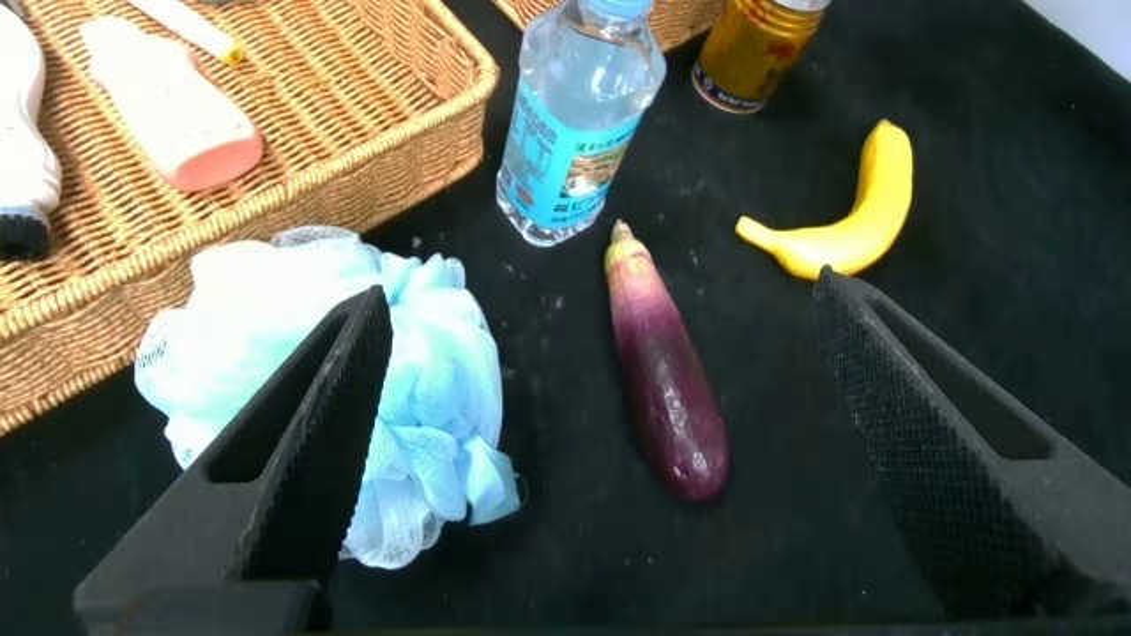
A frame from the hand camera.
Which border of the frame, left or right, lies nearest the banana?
right
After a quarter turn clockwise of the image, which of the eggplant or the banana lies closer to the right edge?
the banana
